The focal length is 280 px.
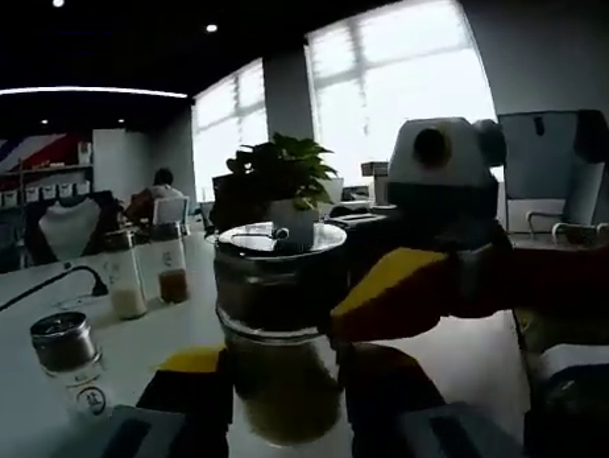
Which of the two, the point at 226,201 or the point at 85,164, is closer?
the point at 226,201

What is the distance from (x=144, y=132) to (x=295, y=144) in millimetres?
5090

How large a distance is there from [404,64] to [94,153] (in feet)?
16.213

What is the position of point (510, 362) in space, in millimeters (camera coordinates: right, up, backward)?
(174, -111, -164)

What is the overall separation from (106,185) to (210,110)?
2.328 m

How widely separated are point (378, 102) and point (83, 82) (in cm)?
401.9

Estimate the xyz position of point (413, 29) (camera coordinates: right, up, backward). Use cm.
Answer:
(100.6, 177.3, -187.9)

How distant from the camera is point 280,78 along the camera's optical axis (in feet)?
9.233

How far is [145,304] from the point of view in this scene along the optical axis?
13.26 inches

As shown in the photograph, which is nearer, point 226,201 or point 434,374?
point 434,374

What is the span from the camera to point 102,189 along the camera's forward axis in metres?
3.877

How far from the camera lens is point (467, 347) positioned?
205 mm

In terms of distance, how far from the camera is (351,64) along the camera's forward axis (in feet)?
7.628

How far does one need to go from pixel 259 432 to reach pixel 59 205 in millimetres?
1261

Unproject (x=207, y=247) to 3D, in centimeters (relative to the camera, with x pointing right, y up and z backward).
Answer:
(-31.5, -6.1, -86.4)

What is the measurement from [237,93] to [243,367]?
3.853m

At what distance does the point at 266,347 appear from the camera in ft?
0.265

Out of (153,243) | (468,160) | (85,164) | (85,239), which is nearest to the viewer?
(468,160)

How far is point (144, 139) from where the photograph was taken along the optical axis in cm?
459.4

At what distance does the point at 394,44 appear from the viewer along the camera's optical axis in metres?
2.025

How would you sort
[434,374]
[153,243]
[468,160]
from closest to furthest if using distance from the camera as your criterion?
[468,160]
[434,374]
[153,243]

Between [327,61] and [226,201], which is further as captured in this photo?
[327,61]

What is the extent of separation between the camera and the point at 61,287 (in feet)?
1.419
